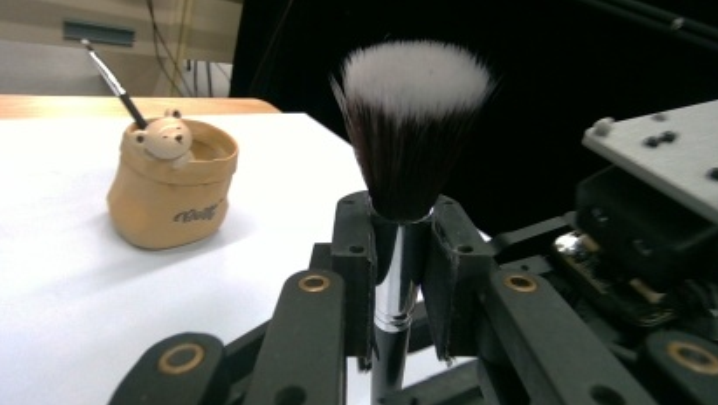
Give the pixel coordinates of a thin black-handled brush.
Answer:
(114, 77)

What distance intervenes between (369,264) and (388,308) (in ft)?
0.087

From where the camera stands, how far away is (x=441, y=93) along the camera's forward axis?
76 millimetres

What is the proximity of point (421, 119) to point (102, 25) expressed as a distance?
1591 millimetres

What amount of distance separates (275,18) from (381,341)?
148.4cm

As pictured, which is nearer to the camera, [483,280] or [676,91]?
[483,280]

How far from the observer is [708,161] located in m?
0.116

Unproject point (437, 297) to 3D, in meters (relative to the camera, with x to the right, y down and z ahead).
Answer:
(0.018, 0.022, 0.087)

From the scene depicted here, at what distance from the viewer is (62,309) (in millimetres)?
217

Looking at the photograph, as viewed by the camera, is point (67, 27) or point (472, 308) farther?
point (67, 27)

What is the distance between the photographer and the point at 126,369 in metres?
0.203

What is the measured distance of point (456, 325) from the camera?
81 mm

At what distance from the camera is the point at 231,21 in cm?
156.4

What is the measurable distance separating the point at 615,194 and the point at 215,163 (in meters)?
0.235

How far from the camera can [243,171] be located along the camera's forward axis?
41.8 cm

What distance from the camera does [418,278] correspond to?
0.096 metres

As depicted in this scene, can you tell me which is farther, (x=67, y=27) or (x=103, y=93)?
(x=103, y=93)

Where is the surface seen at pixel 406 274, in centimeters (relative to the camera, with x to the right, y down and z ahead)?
(1.2, 1.8, 9.3)
